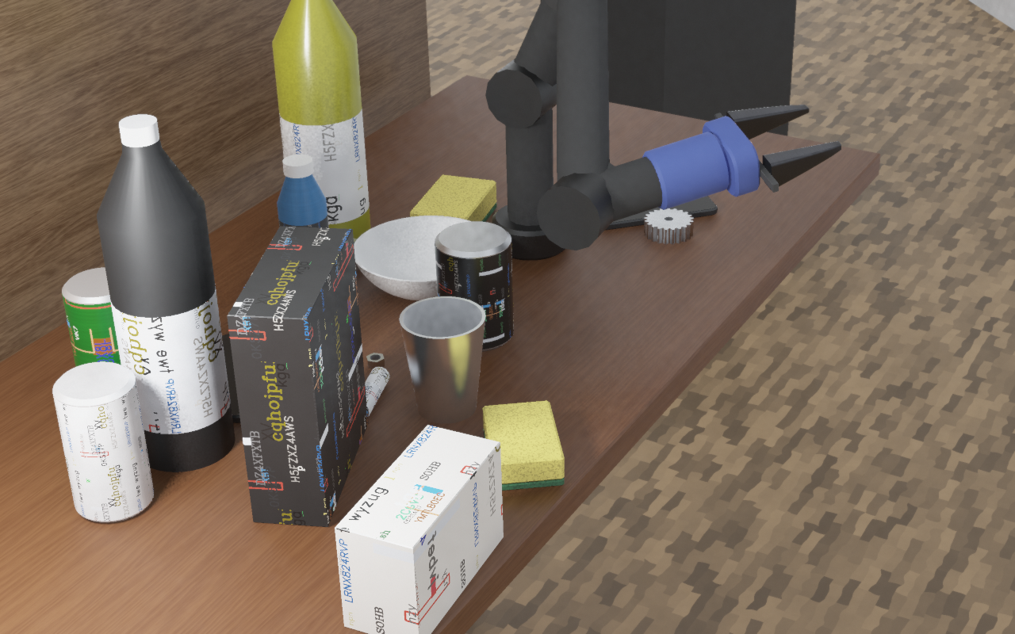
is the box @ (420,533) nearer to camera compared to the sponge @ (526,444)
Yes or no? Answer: Yes.
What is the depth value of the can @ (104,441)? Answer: Somewhere near 1.30 m.
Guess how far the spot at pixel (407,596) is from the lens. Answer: Depth: 1.17 m.
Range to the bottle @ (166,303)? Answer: Maybe 1.32 m.
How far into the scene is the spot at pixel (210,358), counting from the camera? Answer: Around 1.37 m.
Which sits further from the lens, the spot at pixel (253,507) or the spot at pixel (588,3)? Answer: It's the spot at pixel (588,3).
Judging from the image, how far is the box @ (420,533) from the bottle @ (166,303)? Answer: I'd say 0.32 m.
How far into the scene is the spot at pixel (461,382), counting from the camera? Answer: Approximately 1.43 m.
